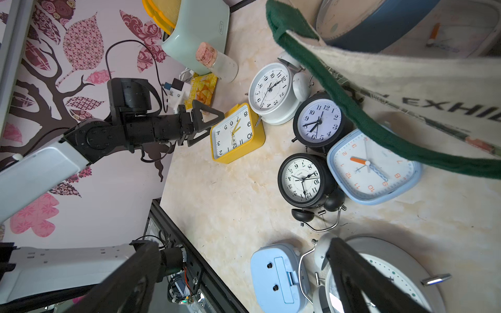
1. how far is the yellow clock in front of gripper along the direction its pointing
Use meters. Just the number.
0.336
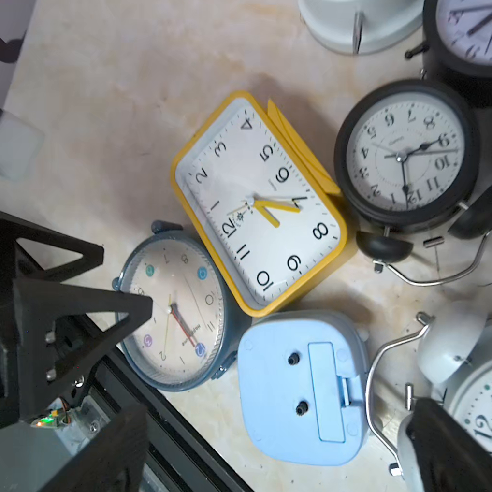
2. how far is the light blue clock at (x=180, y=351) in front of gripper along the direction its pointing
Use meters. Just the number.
0.144
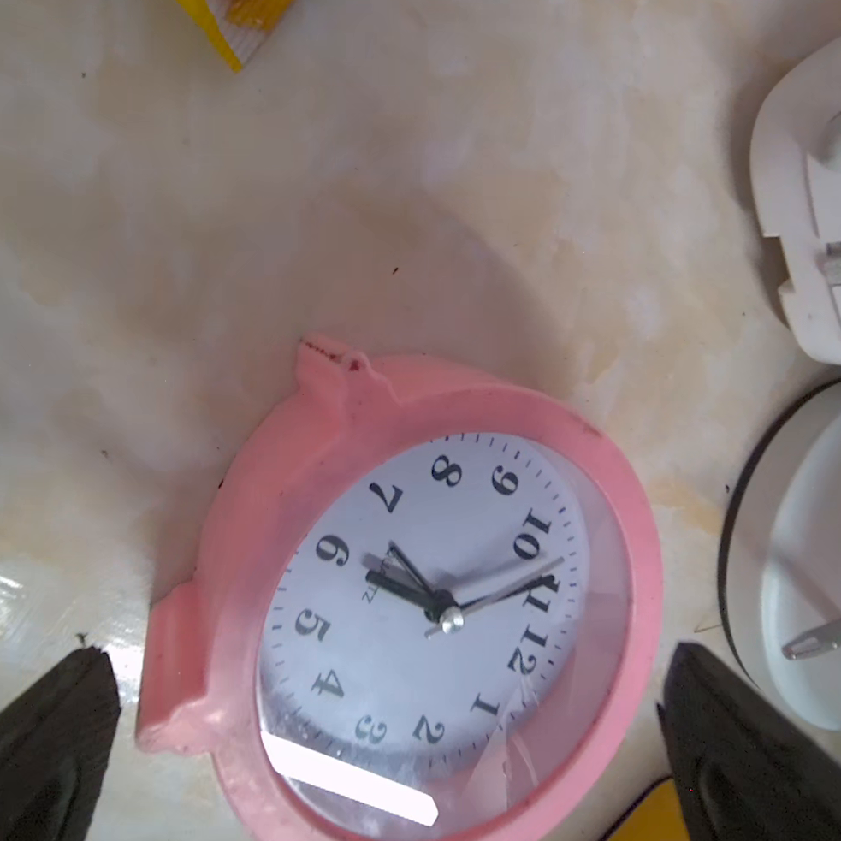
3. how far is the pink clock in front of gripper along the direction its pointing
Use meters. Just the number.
0.020
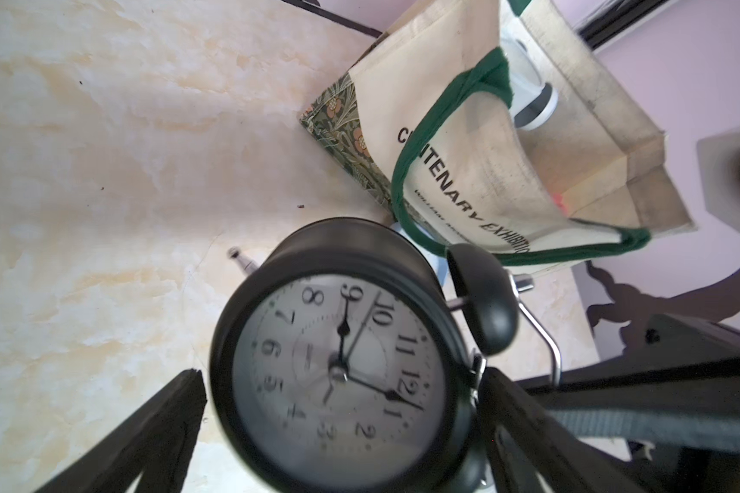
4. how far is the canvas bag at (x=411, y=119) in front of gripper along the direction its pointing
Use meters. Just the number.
0.199
